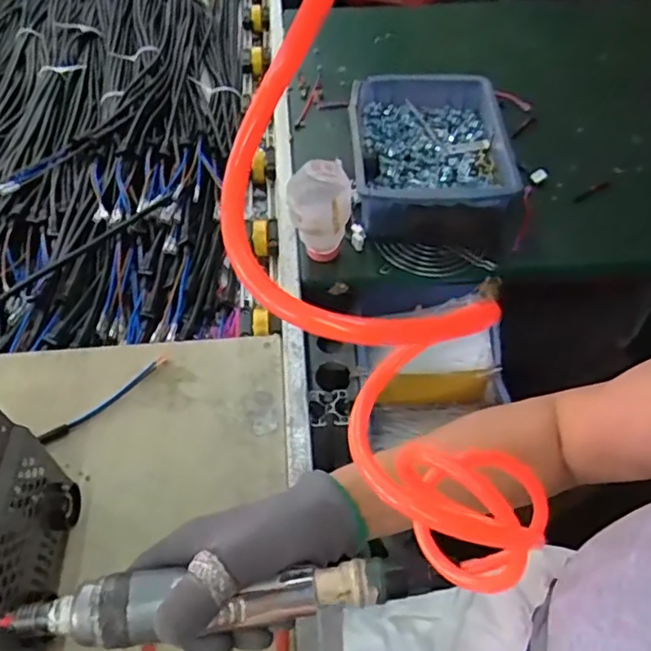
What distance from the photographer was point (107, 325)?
0.745m

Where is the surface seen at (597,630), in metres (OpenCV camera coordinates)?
(0.124, 0.139, 0.282)

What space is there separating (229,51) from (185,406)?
0.745 meters

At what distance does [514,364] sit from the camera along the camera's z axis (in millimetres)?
1064

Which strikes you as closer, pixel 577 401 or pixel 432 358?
pixel 577 401

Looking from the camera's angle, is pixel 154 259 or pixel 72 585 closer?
pixel 72 585

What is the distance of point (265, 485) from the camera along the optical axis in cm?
56.7

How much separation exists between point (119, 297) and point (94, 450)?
241 millimetres

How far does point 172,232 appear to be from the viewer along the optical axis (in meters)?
0.804

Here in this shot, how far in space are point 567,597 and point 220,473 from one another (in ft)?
1.139

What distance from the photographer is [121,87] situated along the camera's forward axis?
1.061 meters

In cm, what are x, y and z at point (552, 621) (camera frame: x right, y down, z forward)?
(11.3, 14.8, 30.9)

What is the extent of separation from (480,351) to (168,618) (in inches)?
18.30

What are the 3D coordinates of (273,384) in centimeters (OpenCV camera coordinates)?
(-5.2, 6.0, 62.3)

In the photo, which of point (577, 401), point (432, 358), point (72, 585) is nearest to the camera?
point (577, 401)

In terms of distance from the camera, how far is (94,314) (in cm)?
74.6

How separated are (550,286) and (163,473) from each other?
536mm

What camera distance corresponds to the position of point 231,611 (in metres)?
0.355

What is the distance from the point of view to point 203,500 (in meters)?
0.565

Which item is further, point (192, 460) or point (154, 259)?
point (154, 259)

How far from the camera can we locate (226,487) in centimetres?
57.0

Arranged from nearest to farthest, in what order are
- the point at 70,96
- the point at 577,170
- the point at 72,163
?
1. the point at 577,170
2. the point at 72,163
3. the point at 70,96

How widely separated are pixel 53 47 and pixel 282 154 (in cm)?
56.3
